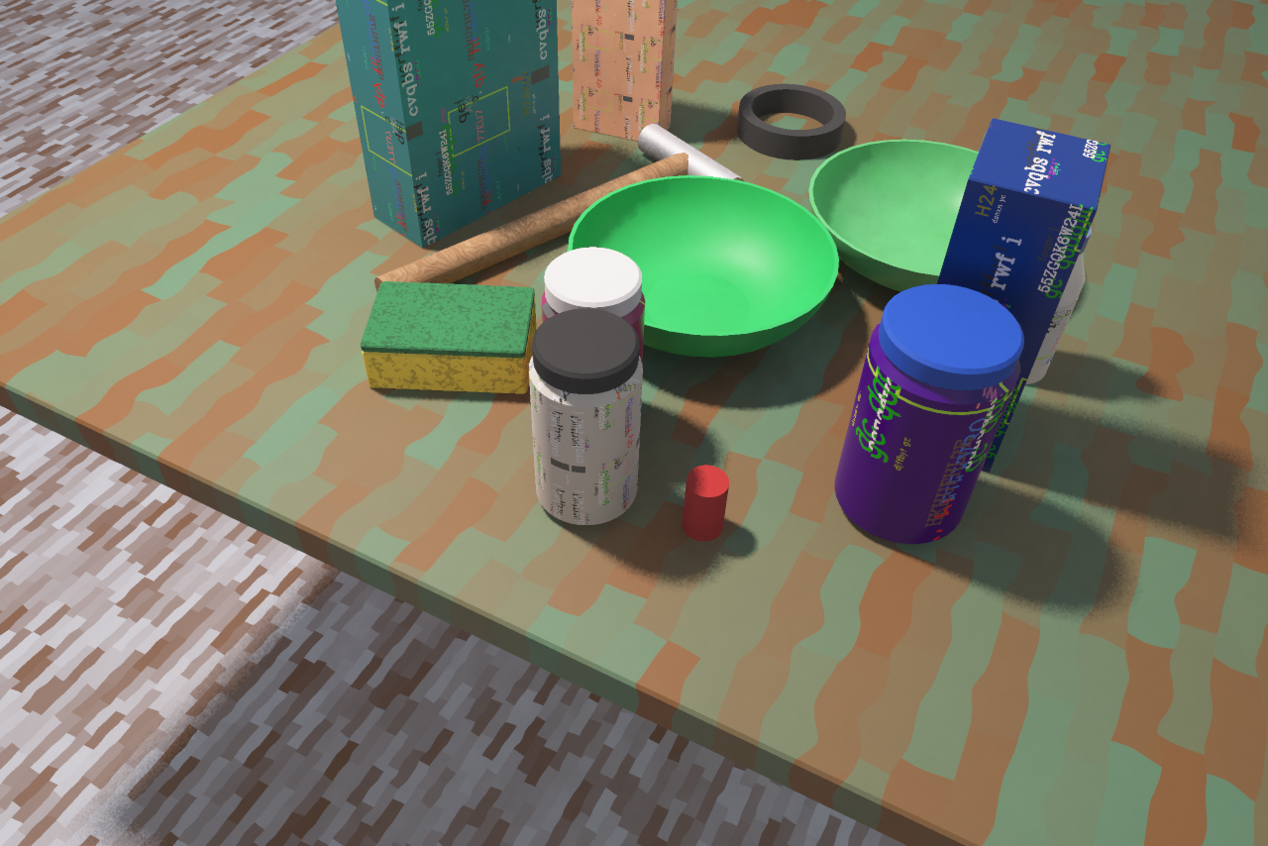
What's the distance to the surface at [130, 324] from the camera position?

Close to 0.731 meters.

Could you work out the distance between the surface at [433, 106] and the bowl at [715, 261]?

About 0.240 meters apart.

Would you say the surface at [389, 178] or the jar at [926, 411] is farther from the camera?

Looks like the surface at [389, 178].

The jar at [926, 411] to the surface at [389, 178], how far?

About 0.463 meters, straight-line.

